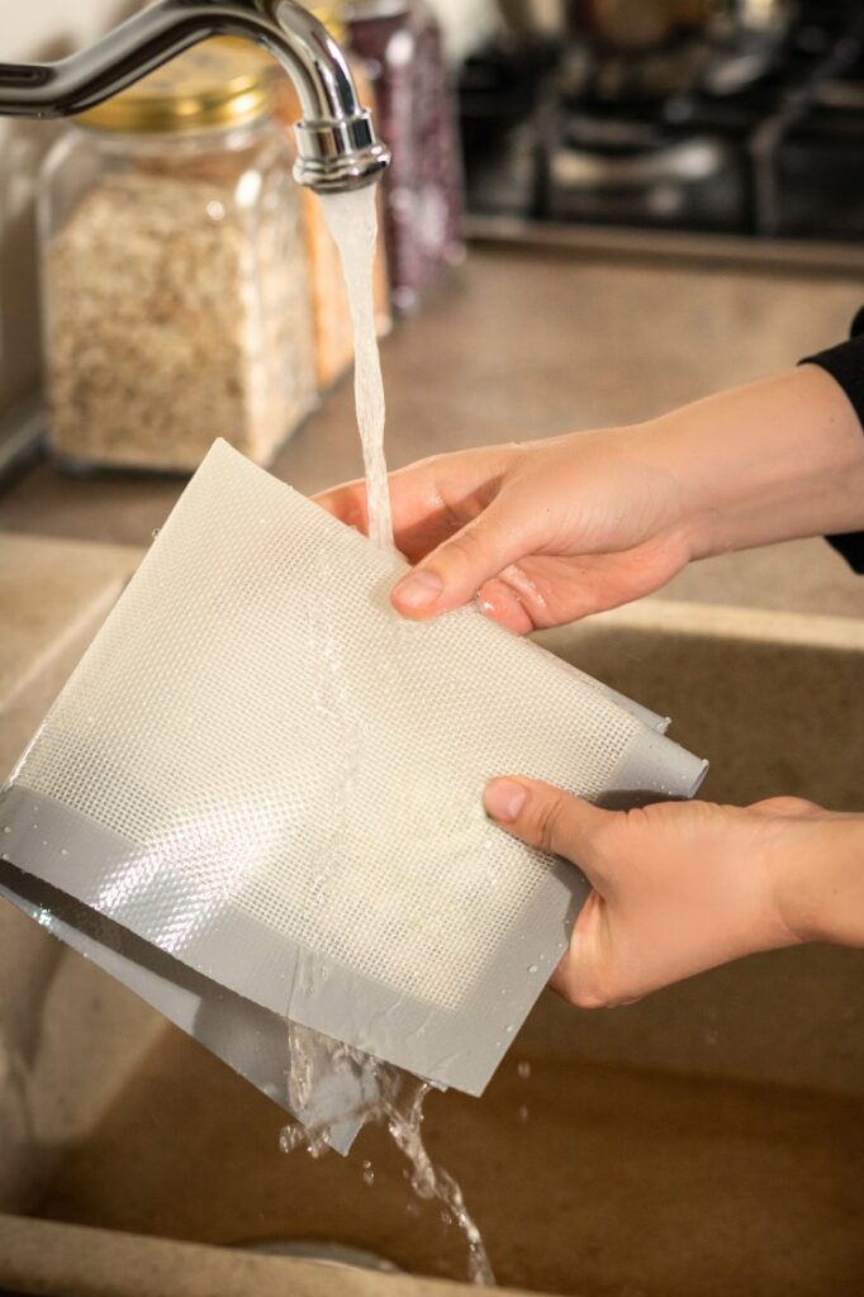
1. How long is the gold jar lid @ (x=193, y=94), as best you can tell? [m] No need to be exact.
0.1 m.
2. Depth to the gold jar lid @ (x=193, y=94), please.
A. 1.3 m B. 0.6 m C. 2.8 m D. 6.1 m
A.
